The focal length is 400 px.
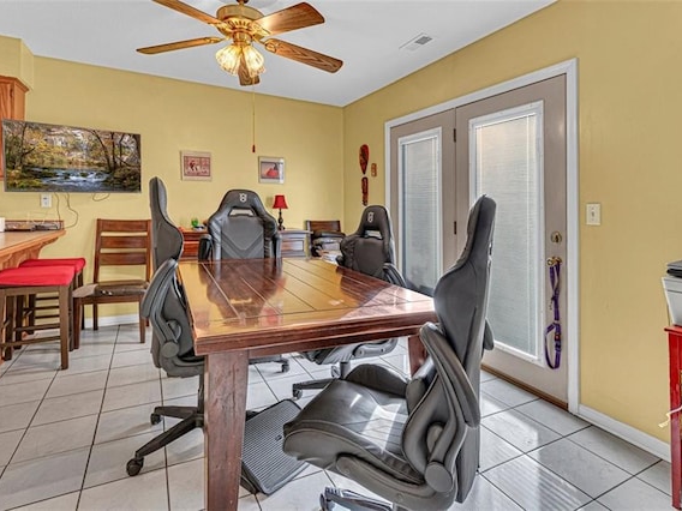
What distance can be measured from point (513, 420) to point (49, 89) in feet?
15.5

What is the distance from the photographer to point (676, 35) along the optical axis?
6.26ft

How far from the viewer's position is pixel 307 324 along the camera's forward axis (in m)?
1.29

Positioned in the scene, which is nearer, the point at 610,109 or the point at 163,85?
the point at 610,109

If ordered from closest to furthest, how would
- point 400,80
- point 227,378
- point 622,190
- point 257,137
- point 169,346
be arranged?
point 227,378 < point 169,346 < point 622,190 < point 400,80 < point 257,137

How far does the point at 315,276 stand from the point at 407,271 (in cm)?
198

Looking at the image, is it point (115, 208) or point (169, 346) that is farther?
point (115, 208)

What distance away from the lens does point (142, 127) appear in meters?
4.11

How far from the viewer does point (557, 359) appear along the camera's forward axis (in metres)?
2.50

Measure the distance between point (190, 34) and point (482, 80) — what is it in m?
2.32

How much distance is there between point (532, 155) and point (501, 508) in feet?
6.83

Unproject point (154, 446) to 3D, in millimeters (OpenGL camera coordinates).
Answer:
(-860, -882, -1823)

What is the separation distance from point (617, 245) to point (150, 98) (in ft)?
14.1

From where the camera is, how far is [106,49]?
136 inches

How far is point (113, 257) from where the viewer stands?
391 cm

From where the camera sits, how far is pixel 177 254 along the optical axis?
5.51 feet

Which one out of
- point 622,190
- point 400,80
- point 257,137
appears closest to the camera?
point 622,190

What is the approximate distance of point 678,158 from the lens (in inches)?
75.2

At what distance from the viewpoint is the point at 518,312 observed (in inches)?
110

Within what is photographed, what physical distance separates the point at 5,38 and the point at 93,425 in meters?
3.25

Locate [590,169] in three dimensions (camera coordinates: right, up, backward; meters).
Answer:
(1.44, 0.50, -2.29)

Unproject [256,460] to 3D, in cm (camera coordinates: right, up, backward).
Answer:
(-39, -95, -184)

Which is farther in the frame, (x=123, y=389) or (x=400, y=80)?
(x=400, y=80)
